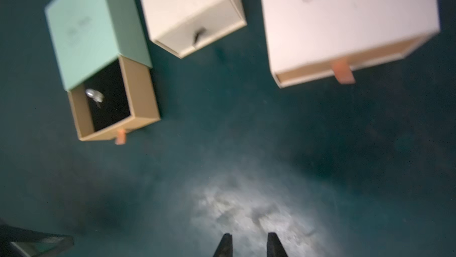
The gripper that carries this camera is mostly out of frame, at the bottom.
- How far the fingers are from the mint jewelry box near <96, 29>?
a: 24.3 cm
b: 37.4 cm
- a
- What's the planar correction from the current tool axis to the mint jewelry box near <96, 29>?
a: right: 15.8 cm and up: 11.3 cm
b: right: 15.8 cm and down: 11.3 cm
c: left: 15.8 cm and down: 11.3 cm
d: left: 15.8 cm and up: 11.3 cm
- d
